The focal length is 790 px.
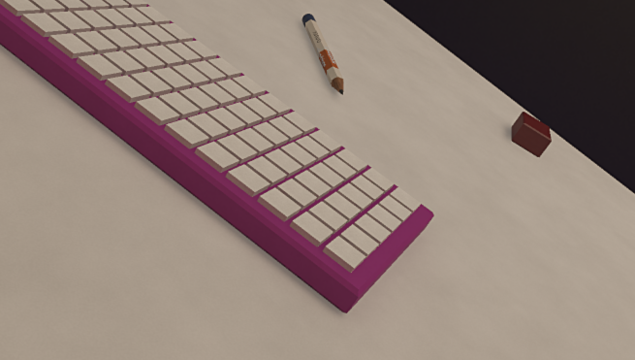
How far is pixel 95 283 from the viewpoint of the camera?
0.283 meters

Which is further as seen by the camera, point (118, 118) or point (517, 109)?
point (517, 109)

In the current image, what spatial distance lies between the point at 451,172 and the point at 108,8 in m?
0.264

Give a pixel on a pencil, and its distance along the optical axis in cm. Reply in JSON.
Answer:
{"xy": [323, 52], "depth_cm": 62.4}

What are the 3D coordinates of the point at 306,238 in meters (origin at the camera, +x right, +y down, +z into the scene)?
(-0.005, 0.026, 0.357)

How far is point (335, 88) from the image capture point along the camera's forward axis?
582 millimetres

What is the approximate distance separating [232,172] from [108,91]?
72 mm

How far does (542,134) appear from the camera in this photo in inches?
28.20

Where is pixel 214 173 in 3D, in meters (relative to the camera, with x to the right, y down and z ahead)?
(-0.047, -0.003, 0.364)

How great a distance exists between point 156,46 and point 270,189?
0.402 feet

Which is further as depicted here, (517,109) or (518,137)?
(517,109)

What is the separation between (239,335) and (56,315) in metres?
0.071

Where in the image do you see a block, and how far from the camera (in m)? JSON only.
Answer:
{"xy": [530, 134], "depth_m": 0.718}

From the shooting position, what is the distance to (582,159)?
2.639 ft

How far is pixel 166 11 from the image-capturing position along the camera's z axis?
0.546 metres

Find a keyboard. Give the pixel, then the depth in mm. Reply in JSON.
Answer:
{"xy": [180, 108], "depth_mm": 394}

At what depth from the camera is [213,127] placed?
395 mm

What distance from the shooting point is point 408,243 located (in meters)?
0.412

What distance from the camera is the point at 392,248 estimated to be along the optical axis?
15.44 inches
